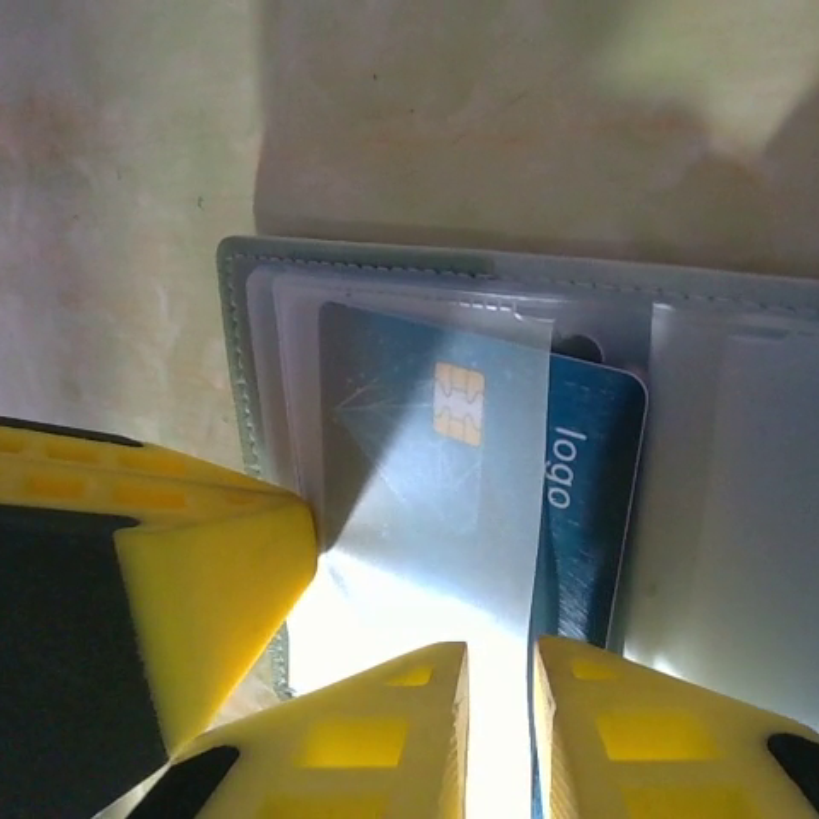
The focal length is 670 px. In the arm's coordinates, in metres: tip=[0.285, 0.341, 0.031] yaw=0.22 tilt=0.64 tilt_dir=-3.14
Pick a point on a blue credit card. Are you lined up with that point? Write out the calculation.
Blue credit card: at (596, 495)
Going straight down, the gripper lands at: (531, 642)
Gap right in the image ≈ 0.010 m
Gap up in the image ≈ 0.026 m
Image right, in the arm's axes = (cos(yaw), sin(yaw)) = (cos(0.22), sin(0.22)) = (0.976, 0.218)
Image up, in the arm's axes = (-sin(yaw), cos(yaw)) = (-0.218, 0.976)
Move = gap right * image right + gap up * image up = 0.010 * (0.976, 0.218) + 0.026 * (-0.218, 0.976) = (0.004, 0.028) m
Goal = tip + move = (0.285, 0.341) + (0.004, 0.028) = (0.289, 0.369) m
Length of the move = sqrt(0.004^2 + 0.028^2) = 0.028 m
Lined up (within 0.02 m)? 0.028 >= 0.02, so no
